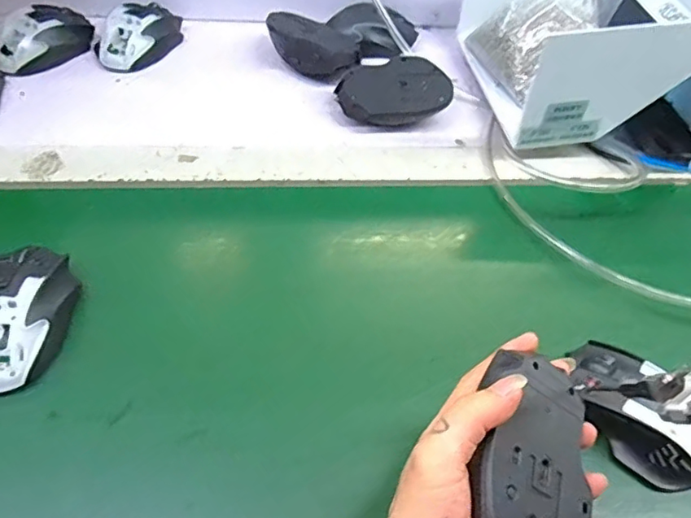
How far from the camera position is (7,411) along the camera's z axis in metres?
0.362

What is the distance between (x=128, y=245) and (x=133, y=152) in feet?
0.380

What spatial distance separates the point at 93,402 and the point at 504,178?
1.365ft

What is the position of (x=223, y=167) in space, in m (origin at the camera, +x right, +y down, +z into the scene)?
(-0.117, -0.087, 0.527)

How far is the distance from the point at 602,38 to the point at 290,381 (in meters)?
0.393

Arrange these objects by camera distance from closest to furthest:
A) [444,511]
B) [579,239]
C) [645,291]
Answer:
[444,511], [645,291], [579,239]

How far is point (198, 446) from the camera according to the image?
36.3 cm

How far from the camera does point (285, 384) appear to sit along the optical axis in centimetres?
40.1

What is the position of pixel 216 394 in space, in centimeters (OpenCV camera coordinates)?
(-9.2, 9.6, 38.6)

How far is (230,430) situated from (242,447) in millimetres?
14

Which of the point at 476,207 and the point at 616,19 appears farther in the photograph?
the point at 616,19

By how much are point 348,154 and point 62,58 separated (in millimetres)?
345

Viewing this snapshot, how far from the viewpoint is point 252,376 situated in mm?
400

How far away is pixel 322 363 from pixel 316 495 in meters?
0.094

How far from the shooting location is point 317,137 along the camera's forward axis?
572mm

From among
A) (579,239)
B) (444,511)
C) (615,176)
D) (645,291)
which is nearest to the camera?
(444,511)

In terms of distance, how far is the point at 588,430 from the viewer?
1.026 ft

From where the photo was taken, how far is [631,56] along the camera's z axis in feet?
1.656

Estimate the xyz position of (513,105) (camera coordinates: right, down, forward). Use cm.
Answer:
(17.8, -16.3, 59.7)

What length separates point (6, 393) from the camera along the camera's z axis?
36.8cm

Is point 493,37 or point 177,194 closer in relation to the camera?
point 177,194

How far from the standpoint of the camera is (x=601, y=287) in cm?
48.2

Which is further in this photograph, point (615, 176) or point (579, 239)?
point (615, 176)
